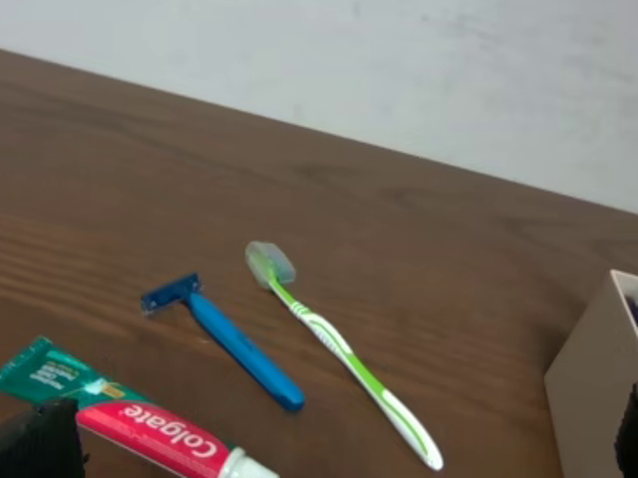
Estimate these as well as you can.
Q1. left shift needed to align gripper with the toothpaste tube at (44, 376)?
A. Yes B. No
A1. A.

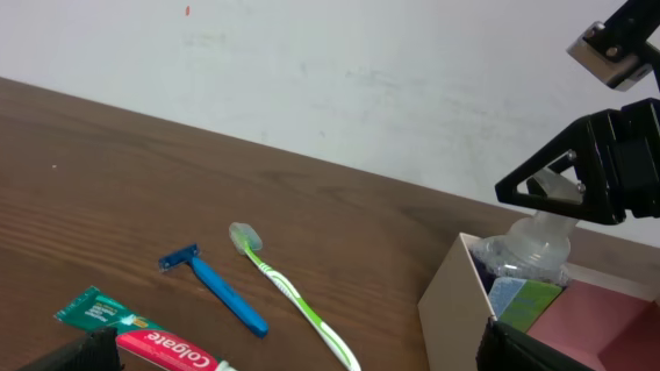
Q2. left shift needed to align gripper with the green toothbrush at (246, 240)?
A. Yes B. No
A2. A.

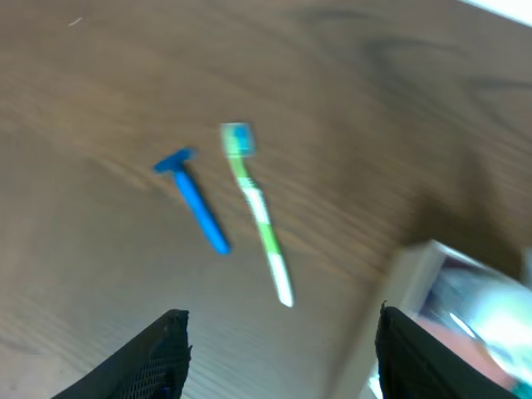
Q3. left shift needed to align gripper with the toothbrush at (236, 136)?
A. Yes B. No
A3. A.

